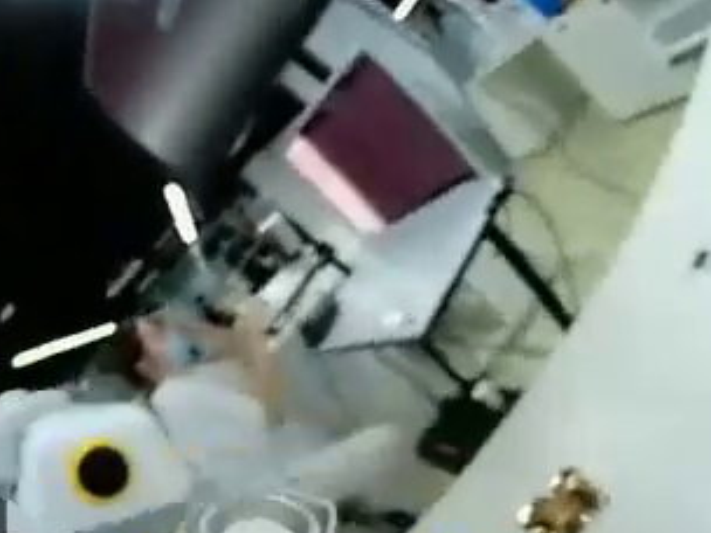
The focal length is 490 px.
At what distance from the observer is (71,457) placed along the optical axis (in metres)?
0.15

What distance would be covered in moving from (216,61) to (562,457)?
2.076ft

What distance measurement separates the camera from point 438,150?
0.64 metres

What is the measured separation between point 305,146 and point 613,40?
2224mm

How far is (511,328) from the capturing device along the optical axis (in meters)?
2.10

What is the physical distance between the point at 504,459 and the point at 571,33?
262.4 cm

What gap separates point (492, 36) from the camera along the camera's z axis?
118.77 inches

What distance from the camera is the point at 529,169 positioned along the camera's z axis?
11.279ft

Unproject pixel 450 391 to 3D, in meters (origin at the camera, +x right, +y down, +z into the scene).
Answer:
(0.365, 0.455, 1.800)

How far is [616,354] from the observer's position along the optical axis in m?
0.42

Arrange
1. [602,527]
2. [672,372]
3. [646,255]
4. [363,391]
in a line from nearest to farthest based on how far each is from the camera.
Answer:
[602,527] < [672,372] < [646,255] < [363,391]

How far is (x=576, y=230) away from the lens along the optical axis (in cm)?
226.2

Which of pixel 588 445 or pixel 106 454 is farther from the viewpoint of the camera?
pixel 588 445

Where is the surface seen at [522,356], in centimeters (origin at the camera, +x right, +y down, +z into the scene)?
(67.3, 33.3, 187.5)

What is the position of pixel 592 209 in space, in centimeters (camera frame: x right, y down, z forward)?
(119.3, -31.5, 227.6)

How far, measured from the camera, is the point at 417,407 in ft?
5.76

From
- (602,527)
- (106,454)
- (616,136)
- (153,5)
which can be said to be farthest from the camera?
(616,136)

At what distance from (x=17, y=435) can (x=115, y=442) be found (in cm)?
4.8

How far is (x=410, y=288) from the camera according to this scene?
0.62 meters

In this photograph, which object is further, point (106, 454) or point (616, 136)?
point (616, 136)

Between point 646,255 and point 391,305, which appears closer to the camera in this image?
point 646,255

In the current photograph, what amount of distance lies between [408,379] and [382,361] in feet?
0.40

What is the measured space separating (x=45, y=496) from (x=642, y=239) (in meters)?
0.60
